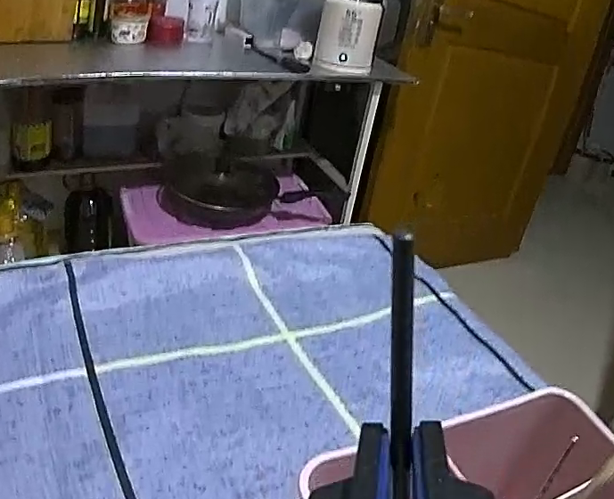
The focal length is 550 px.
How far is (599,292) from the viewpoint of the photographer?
6.635ft

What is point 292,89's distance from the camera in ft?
4.911

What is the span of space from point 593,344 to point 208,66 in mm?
1520

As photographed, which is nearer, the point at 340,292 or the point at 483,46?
the point at 340,292

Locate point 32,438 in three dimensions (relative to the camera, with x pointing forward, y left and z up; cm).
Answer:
(32.5, 19.2, -12.2)

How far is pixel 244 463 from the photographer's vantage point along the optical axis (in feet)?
1.120

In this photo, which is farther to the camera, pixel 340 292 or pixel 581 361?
pixel 581 361

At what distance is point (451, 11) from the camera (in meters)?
1.372

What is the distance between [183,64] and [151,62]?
72 millimetres

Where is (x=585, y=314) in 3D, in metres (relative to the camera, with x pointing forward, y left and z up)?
(1.869, -1.047, -0.235)

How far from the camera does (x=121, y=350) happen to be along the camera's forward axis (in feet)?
1.349

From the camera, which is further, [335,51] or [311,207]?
[311,207]

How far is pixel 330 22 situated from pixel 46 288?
98.5cm

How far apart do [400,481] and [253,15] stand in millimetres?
1461

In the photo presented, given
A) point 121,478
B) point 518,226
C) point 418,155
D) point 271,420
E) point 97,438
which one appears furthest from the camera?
point 518,226

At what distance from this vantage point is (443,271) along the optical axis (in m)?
1.949

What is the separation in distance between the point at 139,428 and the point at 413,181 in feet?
4.657

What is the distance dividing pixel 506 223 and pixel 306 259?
165.1cm

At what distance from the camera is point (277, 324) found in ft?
1.547

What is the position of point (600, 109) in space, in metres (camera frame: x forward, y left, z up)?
(3.191, -1.904, 0.979)

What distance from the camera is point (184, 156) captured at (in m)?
1.455

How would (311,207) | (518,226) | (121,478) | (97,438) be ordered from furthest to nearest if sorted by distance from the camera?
(518,226)
(311,207)
(97,438)
(121,478)

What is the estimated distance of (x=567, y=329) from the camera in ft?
5.766
